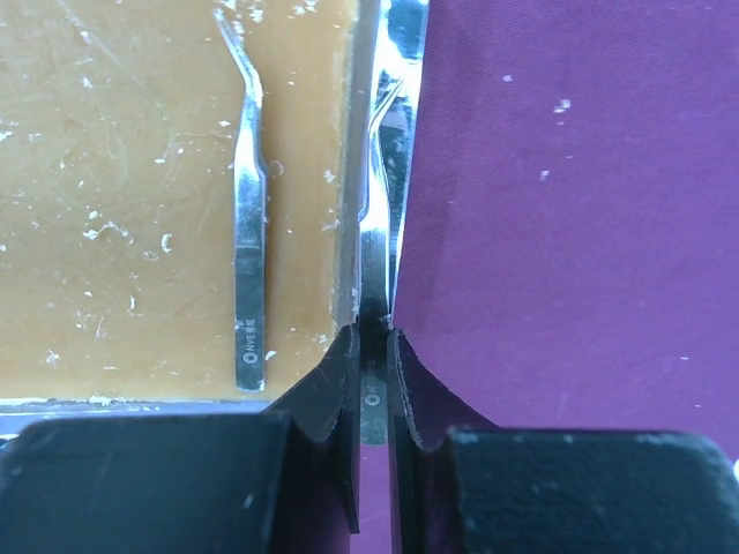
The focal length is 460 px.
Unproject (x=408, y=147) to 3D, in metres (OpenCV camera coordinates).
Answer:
(0.008, -0.038, 0.126)

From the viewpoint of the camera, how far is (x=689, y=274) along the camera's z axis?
178 mm

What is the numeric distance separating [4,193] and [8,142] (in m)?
0.015

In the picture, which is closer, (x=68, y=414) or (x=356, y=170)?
(x=356, y=170)

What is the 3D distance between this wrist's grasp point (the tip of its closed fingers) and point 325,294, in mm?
22

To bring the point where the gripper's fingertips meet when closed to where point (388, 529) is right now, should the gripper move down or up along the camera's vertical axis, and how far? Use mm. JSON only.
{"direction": "down", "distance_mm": 98}

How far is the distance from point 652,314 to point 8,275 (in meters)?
0.230

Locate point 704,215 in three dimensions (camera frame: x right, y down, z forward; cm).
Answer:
(12.2, -2.6, 16.7)

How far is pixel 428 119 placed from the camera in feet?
0.448

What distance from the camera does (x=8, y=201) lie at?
0.126 meters

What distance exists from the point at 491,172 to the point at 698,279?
103 mm

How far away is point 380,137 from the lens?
124mm

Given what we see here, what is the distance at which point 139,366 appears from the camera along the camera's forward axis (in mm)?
155

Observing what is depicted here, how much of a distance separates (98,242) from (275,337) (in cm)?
6.2

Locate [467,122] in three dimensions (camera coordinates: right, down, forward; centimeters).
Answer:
(2.7, -4.9, 13.9)

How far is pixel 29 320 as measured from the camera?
142 mm

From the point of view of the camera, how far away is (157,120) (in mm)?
124

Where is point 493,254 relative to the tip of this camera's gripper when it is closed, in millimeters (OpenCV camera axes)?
(42, -28, 11)

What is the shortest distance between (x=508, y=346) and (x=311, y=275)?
0.084 meters

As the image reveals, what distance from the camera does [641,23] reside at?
134 millimetres

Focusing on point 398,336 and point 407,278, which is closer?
point 398,336

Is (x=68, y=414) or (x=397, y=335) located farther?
(x=68, y=414)

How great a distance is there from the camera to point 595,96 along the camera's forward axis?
142 millimetres

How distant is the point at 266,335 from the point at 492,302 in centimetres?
8.3

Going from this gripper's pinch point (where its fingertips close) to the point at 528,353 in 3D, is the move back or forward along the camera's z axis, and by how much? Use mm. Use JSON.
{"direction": "forward", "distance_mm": 33}
